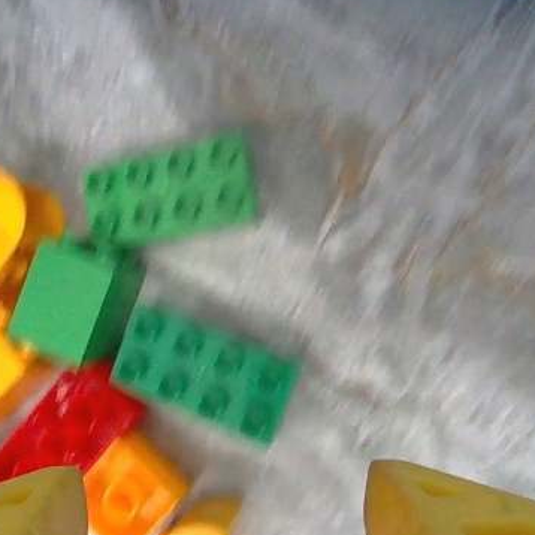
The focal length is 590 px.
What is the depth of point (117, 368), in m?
0.212
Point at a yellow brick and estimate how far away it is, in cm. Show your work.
Location: (133, 486)
Opposite edges: (96, 463), (158, 525)
Size in the image = √((158 − 96)² + (525 − 463)²) = 88 px
True size ≈ 3.1 cm
Distance = focal length × true size ÷ size in the image = 590 × 3.1 ÷ 88 = 20.8 cm
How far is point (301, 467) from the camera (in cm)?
21.7
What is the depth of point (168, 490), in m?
0.208
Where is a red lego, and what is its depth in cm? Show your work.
Location: (84, 411)
Opposite edges: (32, 414), (82, 471)
Size in the image = √((82 − 32)² + (471 − 414)²) = 76 px
True size ≈ 2.9 cm
Distance = focal length × true size ÷ size in the image = 590 × 2.9 ÷ 76 = 22.5 cm
